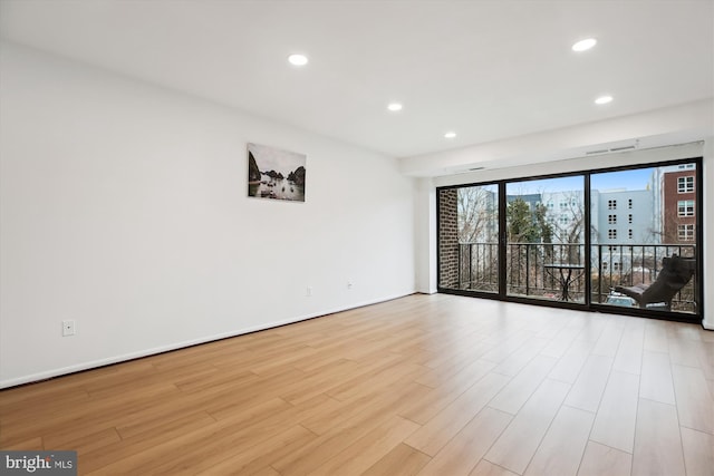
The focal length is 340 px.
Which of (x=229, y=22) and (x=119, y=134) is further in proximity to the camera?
(x=119, y=134)

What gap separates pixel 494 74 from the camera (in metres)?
2.88

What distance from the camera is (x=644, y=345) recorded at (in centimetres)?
332

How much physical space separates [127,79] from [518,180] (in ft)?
17.4

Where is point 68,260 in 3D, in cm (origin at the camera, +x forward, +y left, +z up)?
(262, 226, -17)

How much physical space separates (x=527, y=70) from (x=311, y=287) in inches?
131

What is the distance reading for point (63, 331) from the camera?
2604mm

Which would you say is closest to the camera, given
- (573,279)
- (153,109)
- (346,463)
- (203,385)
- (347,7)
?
(346,463)

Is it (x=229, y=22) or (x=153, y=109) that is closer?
(x=229, y=22)

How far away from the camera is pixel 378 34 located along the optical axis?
2.32 m

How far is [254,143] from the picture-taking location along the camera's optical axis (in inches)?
151

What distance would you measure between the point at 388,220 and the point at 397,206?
0.38 metres

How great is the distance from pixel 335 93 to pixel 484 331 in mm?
3036

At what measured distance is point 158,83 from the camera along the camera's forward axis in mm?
3053

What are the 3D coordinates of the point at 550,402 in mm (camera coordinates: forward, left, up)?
(2162, -1248, -1065)

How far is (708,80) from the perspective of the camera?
298 centimetres

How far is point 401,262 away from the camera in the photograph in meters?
6.11

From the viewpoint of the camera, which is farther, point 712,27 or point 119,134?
point 119,134

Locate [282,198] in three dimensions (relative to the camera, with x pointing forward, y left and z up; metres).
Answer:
(4.11, 0.91, 0.48)

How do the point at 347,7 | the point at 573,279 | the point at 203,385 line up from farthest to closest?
1. the point at 573,279
2. the point at 203,385
3. the point at 347,7

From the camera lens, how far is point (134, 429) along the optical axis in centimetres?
187

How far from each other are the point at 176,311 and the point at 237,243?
893 millimetres

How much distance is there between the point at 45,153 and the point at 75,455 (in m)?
2.15
